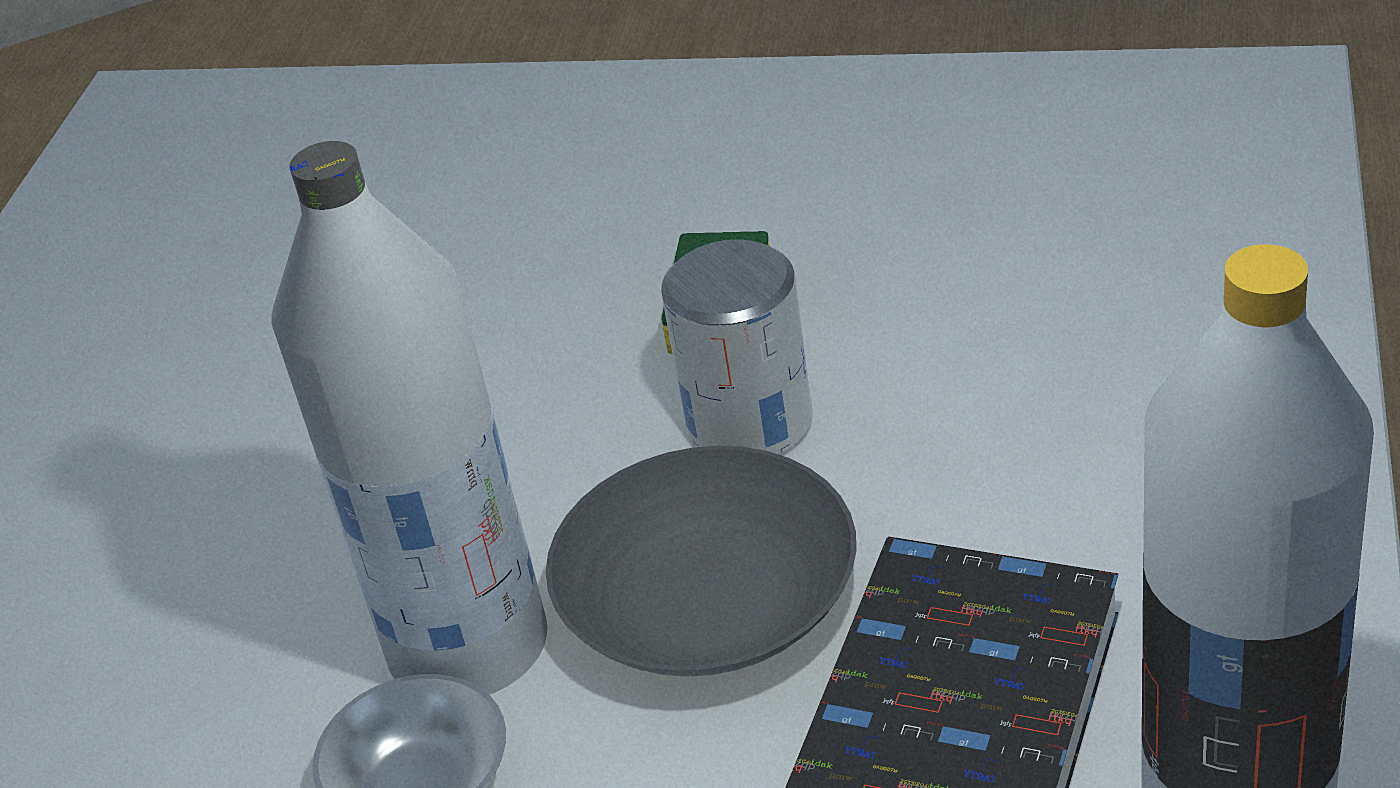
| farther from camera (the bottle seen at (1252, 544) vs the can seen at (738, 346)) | the can |
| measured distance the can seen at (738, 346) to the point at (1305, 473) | 40.4 centimeters |
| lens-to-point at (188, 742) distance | 109.3 centimeters |
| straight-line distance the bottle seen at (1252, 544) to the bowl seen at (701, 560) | 38.9 centimeters |
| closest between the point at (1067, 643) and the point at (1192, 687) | the point at (1192, 687) |
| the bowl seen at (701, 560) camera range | 113.9 centimeters |
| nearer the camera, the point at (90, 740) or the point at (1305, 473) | the point at (1305, 473) |
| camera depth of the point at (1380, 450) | 114.0 centimeters |
